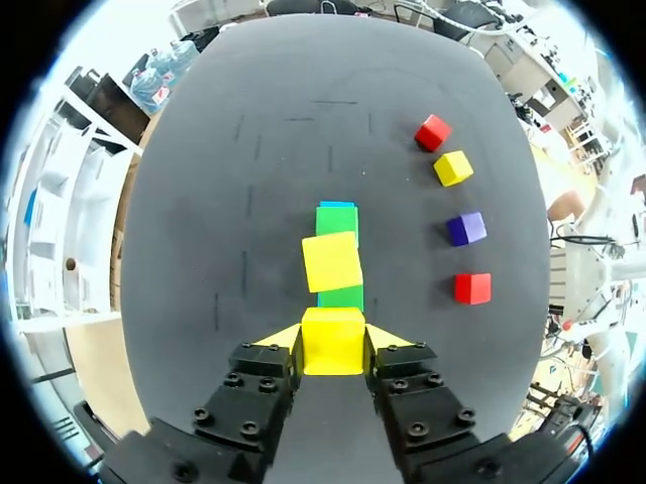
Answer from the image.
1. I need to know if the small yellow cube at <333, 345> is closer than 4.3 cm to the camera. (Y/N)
N
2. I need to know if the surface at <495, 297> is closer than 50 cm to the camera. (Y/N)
Y
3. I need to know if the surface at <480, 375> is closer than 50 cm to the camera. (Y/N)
Y
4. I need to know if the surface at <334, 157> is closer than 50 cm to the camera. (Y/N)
Y
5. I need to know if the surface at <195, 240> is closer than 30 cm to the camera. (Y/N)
Y
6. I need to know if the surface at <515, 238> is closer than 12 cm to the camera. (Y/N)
N
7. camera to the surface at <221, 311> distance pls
19.3 cm
